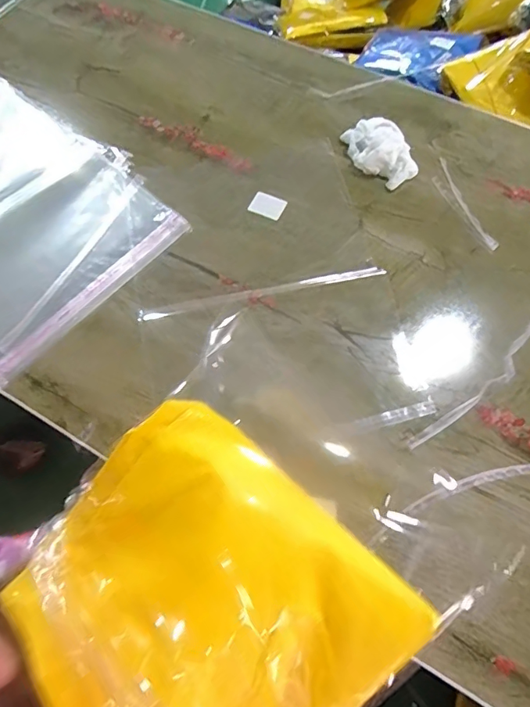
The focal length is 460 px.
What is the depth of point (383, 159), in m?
0.542
